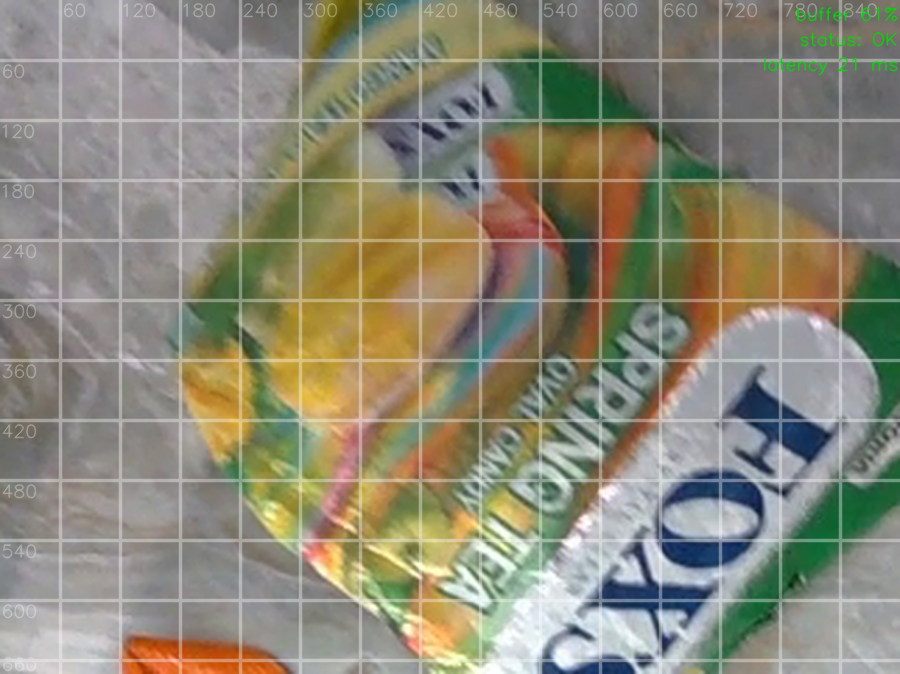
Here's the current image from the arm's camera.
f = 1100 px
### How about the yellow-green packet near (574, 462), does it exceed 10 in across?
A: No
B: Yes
A: No

